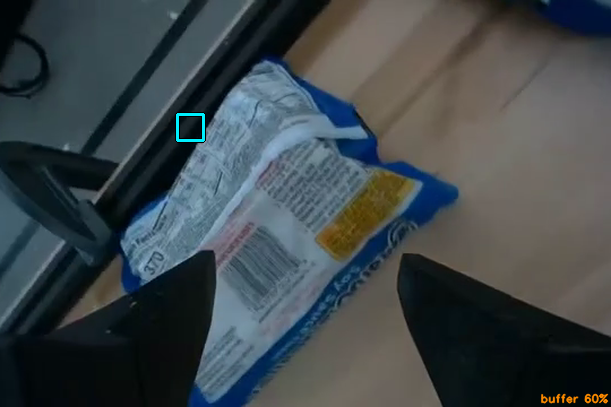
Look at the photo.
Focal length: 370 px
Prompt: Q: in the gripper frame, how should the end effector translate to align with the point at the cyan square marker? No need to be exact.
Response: 2 in to the left, 1 in up

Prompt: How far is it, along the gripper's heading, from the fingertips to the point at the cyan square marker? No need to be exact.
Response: 3 in

